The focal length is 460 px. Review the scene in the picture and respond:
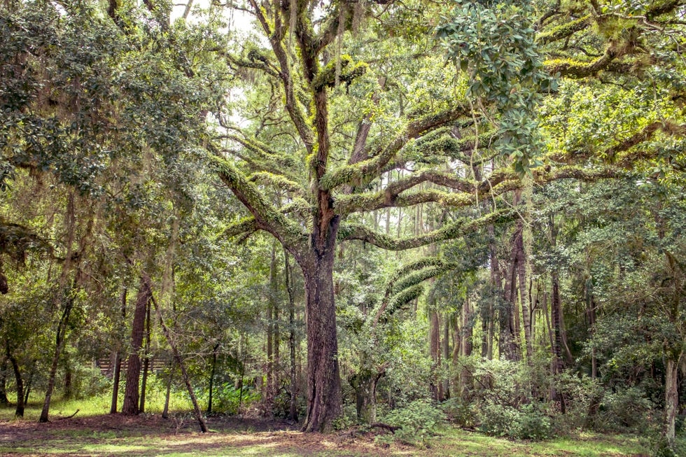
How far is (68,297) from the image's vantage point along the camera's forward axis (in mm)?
9547

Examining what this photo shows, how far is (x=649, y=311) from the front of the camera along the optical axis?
10297mm

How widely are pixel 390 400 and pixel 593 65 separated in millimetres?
9049

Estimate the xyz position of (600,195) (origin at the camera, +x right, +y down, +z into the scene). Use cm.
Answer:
(542, -69, 959)

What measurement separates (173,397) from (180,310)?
267 inches

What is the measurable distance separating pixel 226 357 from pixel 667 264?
37.3 feet

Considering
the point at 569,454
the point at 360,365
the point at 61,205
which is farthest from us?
the point at 360,365

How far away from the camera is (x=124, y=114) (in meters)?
5.27

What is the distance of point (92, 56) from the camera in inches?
199

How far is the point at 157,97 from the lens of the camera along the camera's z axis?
5.52m

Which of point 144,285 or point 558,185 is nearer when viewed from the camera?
point 144,285

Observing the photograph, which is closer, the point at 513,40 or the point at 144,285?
the point at 513,40

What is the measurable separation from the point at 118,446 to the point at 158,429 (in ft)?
9.95

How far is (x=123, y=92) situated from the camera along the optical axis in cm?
539

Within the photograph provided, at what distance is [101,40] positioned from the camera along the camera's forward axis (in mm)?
5273

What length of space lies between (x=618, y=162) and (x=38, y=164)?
23.9 feet

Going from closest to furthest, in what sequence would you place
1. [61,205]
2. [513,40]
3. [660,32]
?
[513,40], [660,32], [61,205]

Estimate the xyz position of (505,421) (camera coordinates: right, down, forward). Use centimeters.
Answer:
(396, 470, 1107)

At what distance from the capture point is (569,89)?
669cm

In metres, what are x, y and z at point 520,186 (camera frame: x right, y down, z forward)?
(2.76, -0.65, 7.07)

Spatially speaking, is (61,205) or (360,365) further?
(360,365)

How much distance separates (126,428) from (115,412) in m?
2.90

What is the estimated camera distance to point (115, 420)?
11.1m
